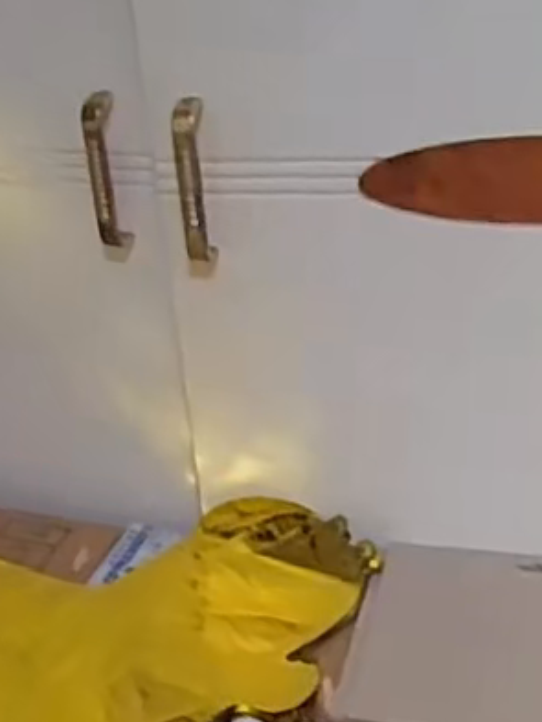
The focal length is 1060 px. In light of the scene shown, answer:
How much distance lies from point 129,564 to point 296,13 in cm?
39.8

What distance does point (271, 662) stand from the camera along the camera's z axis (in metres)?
0.658

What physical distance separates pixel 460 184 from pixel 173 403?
264mm

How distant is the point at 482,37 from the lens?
2.422ft

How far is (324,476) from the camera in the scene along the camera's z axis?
0.746 metres

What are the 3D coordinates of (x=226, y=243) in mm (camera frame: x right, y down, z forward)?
(-29, -75, 680)

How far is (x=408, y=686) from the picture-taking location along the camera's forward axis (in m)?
0.642

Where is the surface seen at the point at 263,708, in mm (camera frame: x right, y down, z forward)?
(-5, 200, 615)

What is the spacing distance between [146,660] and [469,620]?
8.10 inches

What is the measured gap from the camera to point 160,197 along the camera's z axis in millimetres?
693

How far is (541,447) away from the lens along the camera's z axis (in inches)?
27.95

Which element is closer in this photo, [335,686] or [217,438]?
[335,686]

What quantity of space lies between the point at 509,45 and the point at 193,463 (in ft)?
1.192

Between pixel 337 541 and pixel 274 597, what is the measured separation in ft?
0.213

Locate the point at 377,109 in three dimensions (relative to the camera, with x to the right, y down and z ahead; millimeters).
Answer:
(72, -172, 735)

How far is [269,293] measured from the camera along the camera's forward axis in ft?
2.288

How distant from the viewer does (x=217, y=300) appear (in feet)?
2.302

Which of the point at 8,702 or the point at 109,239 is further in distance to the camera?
the point at 109,239

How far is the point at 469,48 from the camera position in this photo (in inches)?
29.11

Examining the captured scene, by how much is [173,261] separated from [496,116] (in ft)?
0.813

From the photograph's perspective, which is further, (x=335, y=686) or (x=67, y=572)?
(x=67, y=572)
